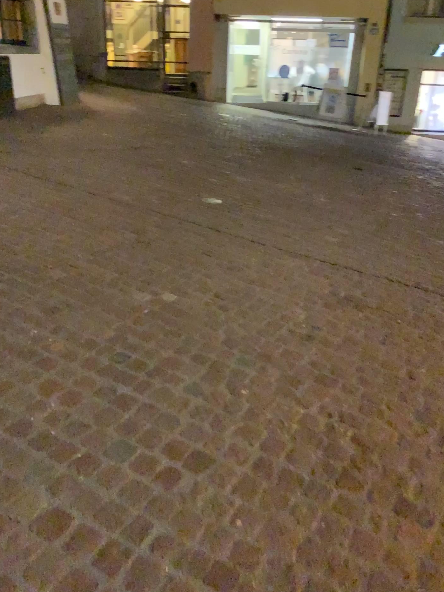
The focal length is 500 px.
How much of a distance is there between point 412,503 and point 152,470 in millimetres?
843

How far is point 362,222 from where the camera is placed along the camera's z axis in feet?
15.6

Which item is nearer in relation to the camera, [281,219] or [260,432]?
[260,432]

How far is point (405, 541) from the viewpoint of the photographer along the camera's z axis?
150 centimetres

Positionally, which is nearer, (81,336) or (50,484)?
(50,484)

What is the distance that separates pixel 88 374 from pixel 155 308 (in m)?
0.68

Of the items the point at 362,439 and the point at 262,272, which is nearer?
the point at 362,439

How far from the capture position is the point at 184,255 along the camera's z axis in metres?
3.41

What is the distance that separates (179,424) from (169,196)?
3.21 m

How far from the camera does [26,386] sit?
77.7 inches

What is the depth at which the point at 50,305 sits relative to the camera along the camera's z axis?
2.57 metres

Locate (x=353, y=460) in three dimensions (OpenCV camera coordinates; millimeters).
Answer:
(461, 577, 1779)

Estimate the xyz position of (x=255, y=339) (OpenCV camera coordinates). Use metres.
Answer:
(0.17, 0.21, 2.50)

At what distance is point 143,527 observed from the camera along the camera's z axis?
145 centimetres

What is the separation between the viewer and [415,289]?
3.37 meters

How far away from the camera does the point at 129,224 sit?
386 centimetres

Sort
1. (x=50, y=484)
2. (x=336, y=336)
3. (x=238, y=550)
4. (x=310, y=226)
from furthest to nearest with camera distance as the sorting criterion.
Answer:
(x=310, y=226)
(x=336, y=336)
(x=50, y=484)
(x=238, y=550)

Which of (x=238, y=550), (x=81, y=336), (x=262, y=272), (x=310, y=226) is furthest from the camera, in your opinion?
(x=310, y=226)

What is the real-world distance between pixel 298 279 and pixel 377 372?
1.06 m

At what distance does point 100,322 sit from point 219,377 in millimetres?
693

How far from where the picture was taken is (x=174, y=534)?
144 centimetres

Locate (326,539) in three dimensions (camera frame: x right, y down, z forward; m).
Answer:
(0.31, 0.71, 1.48)

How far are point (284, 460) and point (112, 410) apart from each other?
66 centimetres
